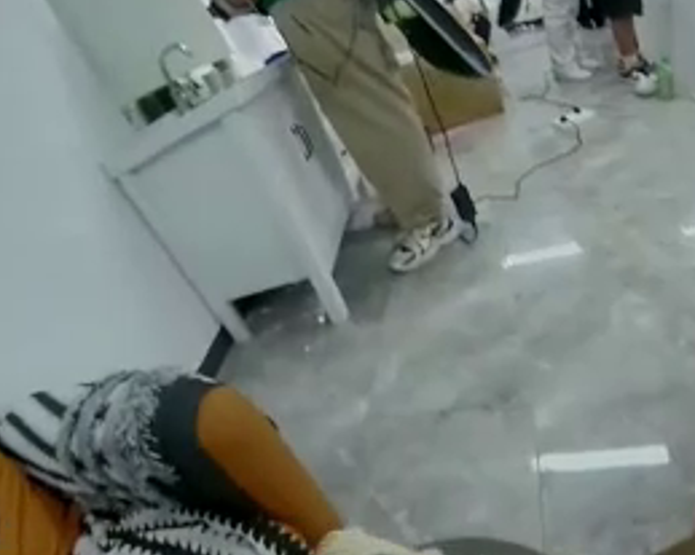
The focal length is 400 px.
Which is the more distant of the spot at (146, 30) and the spot at (73, 521)? Return JSON.

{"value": "spot at (146, 30)"}

Estimate the distance between the camera and the spot at (433, 223). Answer in inches. Return JSON.

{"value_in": 59}

i need the depth for the spot at (41, 253)
Answer in inches. Return JSON.

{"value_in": 34}

